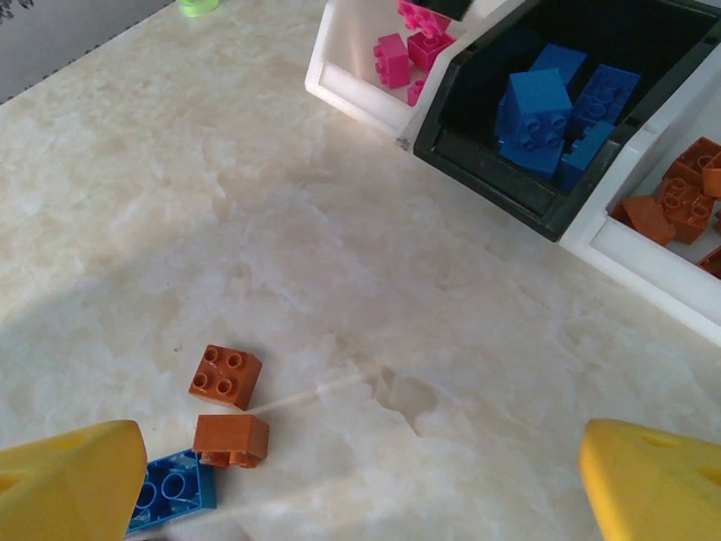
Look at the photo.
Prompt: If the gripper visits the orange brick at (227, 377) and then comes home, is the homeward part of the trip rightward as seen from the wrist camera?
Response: yes

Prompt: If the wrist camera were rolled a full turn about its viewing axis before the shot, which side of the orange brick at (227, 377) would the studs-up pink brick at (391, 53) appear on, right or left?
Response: right

